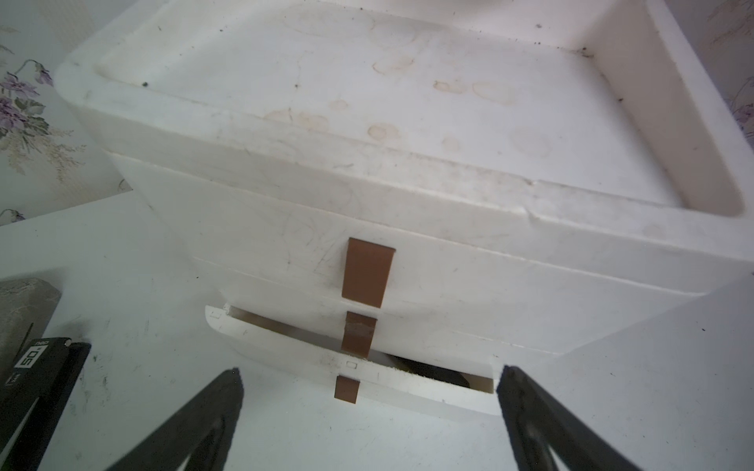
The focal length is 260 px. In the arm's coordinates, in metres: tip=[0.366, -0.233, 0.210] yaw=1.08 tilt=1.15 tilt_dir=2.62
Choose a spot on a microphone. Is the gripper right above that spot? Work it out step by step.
Microphone: at (432, 373)
Where the gripper would land: (359, 430)
Error right in the image ≈ 0.058 m
Error up in the image ≈ 0.032 m
Image right, in the arm's axes = (cos(yaw), sin(yaw)) = (cos(1.08), sin(1.08)) = (0.471, 0.882)
Image up, in the arm's axes = (-sin(yaw), cos(yaw)) = (-0.882, 0.471)
Move = error right × image right + error up × image up = 0.058 × (0.471, 0.882) + 0.032 × (-0.882, 0.471) = (-0.001, 0.066) m
Goal = tip + move = (0.366, -0.233) + (-0.001, 0.066) = (0.365, -0.167) m
Length of the move = √((-0.001)² + 0.066²) = 0.066 m
Lined up (within 0.02 m)? 0.066 ≥ 0.02, so no
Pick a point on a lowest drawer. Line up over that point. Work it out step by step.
Lowest drawer: at (285, 353)
Where the gripper would land: (359, 430)
Error right in the image ≈ -0.063 m
Error up in the image ≈ 0.043 m
Image right, in the arm's axes = (cos(yaw), sin(yaw)) = (cos(1.08), sin(1.08)) = (0.471, 0.882)
Image up, in the arm's axes = (-sin(yaw), cos(yaw)) = (-0.882, 0.471)
Move = error right × image right + error up × image up = -0.063 × (0.471, 0.882) + 0.043 × (-0.882, 0.471) = (-0.068, -0.035) m
Goal = tip + move = (0.366, -0.233) + (-0.068, -0.035) = (0.298, -0.268) m
Length of the move = √((-0.068)² + (-0.035)²) = 0.076 m
Lined up before the move (within 0.02 m)? 0.076 ≥ 0.02, so no
